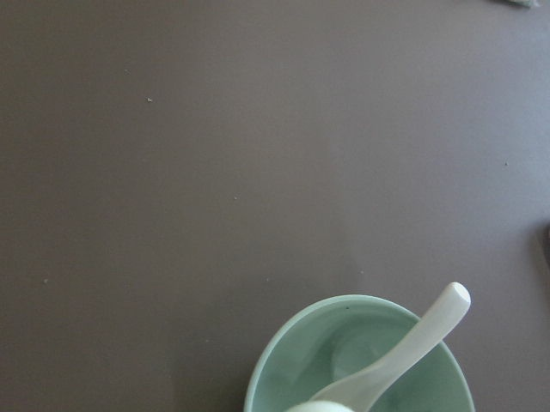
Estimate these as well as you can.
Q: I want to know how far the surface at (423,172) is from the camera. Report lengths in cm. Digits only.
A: 35.1
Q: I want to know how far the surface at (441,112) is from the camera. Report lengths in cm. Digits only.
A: 38.4
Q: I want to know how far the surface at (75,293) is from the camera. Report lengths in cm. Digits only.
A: 23.9
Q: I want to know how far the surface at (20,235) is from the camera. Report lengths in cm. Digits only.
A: 24.1
